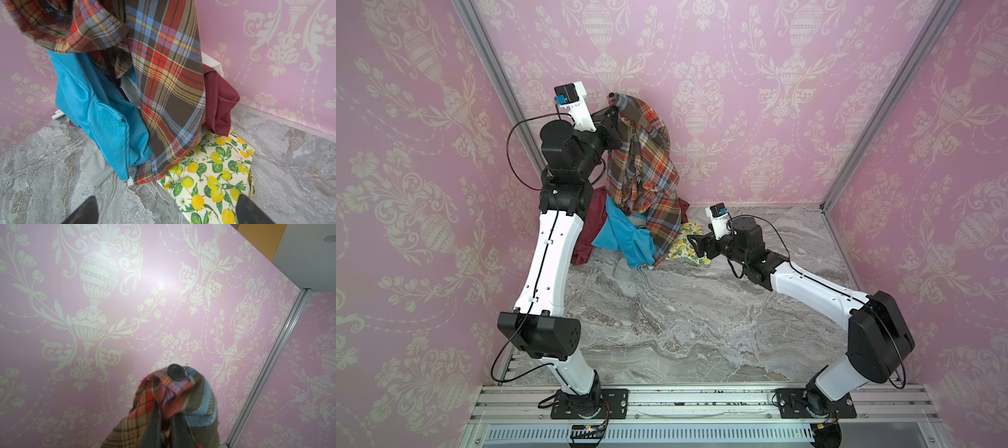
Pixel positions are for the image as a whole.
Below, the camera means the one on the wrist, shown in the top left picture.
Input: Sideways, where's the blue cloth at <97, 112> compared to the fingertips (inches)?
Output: left 3.7
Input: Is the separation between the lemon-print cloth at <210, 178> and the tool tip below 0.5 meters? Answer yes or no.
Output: Yes
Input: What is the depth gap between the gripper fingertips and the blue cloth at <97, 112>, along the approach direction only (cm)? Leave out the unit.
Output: 14.4
